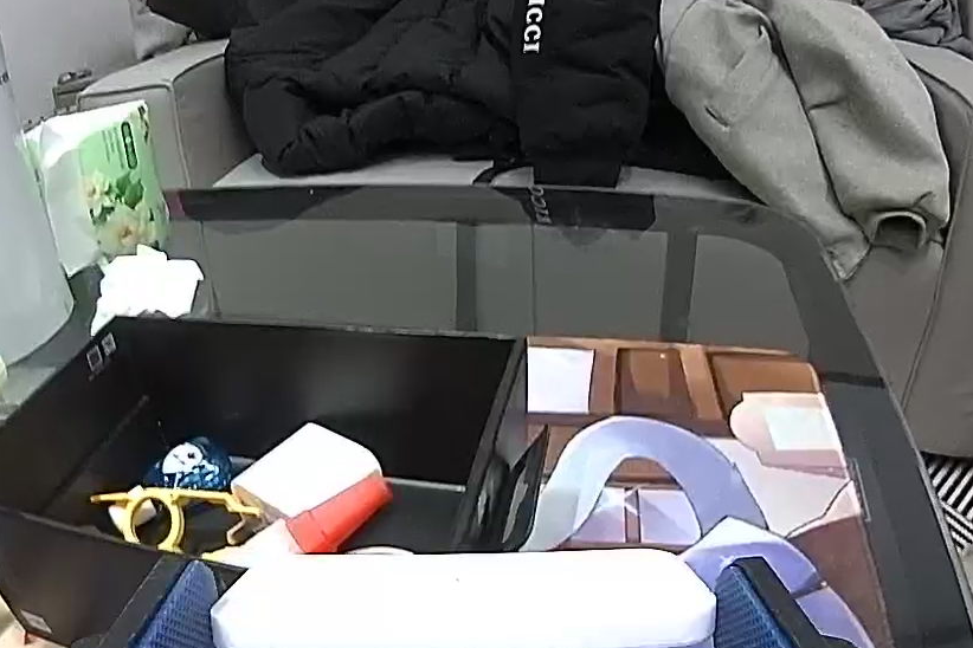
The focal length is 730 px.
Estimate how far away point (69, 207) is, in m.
0.477
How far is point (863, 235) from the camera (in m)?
0.743
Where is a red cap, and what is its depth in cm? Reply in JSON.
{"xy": [335, 522], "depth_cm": 23.5}
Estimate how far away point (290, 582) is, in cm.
11.4
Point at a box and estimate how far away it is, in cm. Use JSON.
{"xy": [440, 405], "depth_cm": 26.9}
